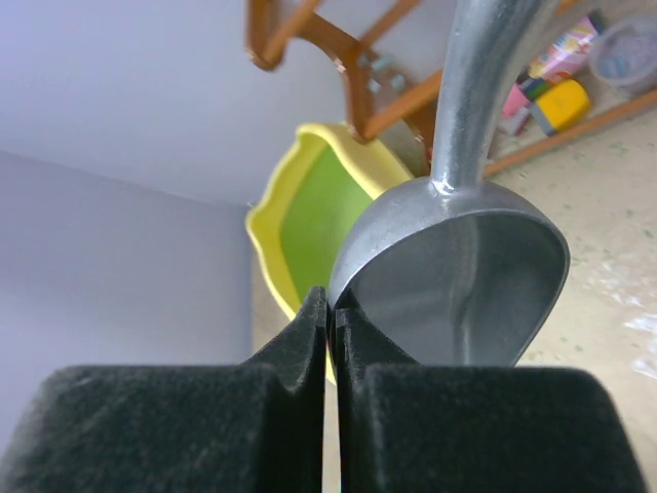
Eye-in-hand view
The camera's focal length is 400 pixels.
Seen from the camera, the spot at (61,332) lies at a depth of 74.5 cm.
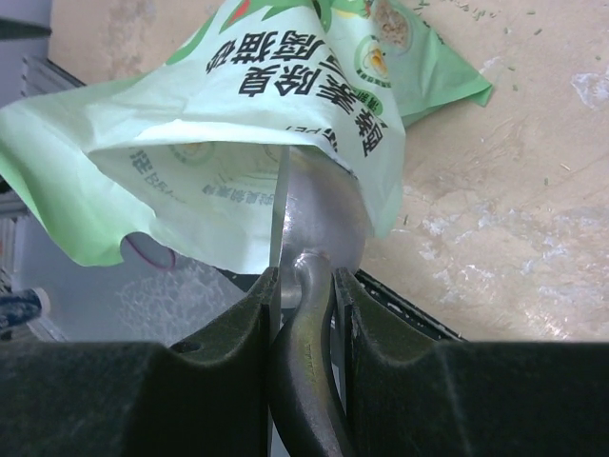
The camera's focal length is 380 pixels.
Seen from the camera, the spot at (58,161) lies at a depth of 22.6 cm.
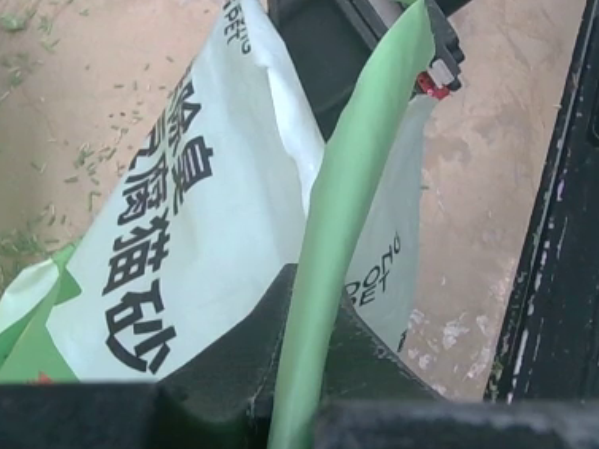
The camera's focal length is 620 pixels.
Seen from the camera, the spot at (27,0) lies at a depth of 43.7 cm.
